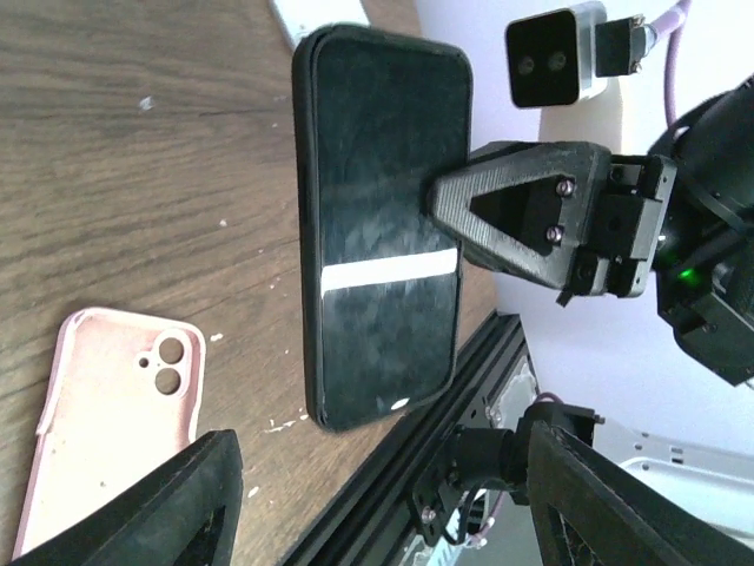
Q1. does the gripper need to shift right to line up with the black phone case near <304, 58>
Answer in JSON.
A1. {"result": false}

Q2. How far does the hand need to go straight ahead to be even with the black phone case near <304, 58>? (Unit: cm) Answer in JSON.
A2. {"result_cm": 9.0}

